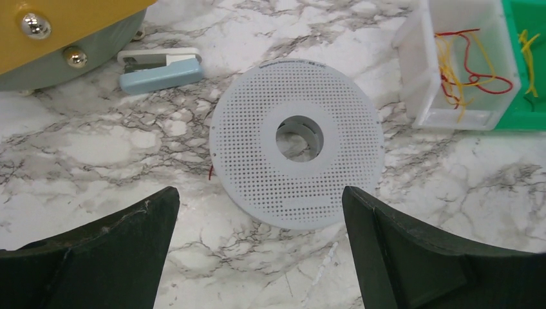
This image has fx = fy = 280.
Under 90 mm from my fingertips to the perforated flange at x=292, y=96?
no
